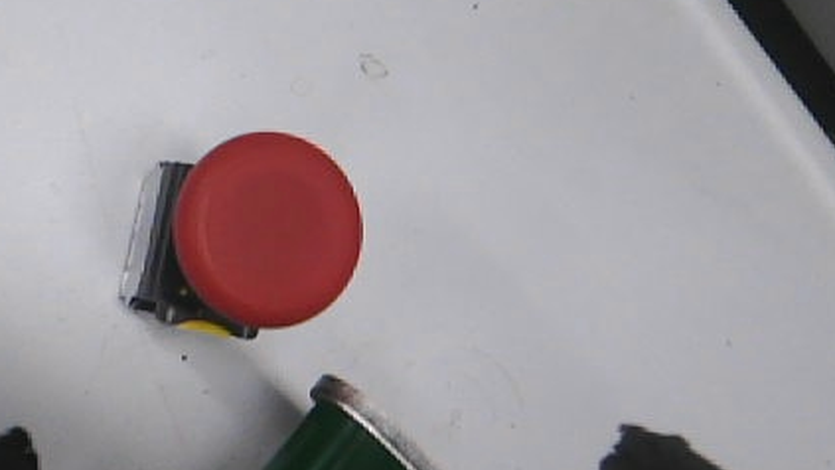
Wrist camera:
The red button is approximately 37 mm in width.
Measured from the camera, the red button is 188 mm away.
